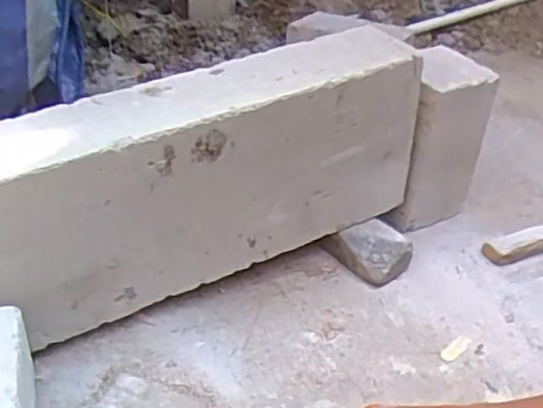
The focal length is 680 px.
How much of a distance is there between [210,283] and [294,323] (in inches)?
3.95

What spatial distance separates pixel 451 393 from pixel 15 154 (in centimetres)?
46.0

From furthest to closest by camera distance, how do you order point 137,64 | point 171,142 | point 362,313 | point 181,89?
1. point 137,64
2. point 362,313
3. point 181,89
4. point 171,142

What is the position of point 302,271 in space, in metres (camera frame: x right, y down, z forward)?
(0.036, 0.079, 0.796)

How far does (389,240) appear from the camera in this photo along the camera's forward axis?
0.794 metres

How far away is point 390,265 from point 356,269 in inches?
1.59

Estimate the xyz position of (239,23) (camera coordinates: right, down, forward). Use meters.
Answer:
(-0.064, -0.352, 1.335)

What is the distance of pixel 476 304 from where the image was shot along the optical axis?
77.0cm

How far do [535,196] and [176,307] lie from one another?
20.42 inches

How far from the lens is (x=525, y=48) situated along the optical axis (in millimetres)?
1411

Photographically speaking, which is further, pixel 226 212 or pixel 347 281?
pixel 347 281

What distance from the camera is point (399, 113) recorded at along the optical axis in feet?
2.484

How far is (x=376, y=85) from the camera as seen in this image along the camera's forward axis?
2.327ft

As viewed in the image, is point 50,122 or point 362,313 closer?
point 50,122

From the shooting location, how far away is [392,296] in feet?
2.533

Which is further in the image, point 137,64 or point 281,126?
point 137,64

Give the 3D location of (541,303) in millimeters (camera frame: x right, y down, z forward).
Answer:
(305, 112, 779)

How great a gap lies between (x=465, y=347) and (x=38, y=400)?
0.428 meters

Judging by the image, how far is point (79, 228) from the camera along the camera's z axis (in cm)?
61.6

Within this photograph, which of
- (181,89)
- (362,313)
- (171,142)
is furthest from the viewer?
(362,313)

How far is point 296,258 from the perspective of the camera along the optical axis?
799 mm

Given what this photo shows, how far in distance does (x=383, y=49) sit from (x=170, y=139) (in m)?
0.263

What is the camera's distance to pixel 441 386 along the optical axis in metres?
0.674
